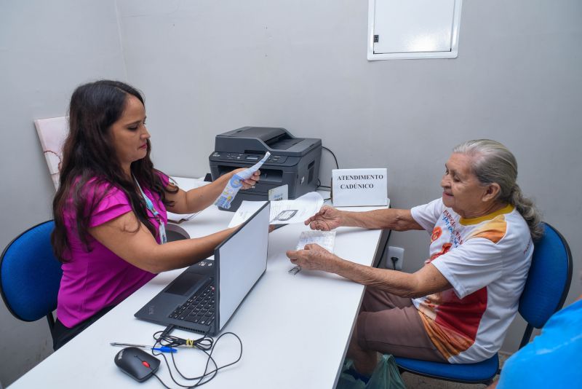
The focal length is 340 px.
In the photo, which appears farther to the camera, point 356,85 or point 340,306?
point 356,85

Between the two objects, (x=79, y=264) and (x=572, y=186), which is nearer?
(x=79, y=264)

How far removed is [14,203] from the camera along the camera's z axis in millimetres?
1710

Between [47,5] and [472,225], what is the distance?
88.1 inches

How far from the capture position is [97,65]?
2.08 metres

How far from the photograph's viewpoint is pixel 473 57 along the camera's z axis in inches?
62.6

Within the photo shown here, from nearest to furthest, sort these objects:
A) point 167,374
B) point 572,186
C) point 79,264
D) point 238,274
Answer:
point 167,374 → point 238,274 → point 79,264 → point 572,186

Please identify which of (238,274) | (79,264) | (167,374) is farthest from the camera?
(79,264)

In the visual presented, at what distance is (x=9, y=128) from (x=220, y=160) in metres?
1.02

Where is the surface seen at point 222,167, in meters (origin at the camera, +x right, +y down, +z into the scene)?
(-0.36, -0.14, 1.77)

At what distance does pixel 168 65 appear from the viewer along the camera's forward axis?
215 centimetres

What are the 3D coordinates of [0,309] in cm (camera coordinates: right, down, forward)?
(-144, 57, 169)

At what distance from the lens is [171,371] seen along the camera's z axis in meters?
0.78

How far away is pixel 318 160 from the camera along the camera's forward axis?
6.31 ft

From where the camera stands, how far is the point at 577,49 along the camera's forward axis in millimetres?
1452

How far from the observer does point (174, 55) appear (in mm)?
2113

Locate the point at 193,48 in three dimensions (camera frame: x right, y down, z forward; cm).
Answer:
(-58, -88, 205)

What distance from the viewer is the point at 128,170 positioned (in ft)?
4.17

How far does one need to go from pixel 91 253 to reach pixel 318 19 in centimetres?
151

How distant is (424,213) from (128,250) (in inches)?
44.8

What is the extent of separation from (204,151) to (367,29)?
1.22m

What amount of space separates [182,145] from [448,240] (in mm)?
1728

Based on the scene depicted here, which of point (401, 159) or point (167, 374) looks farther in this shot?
point (401, 159)
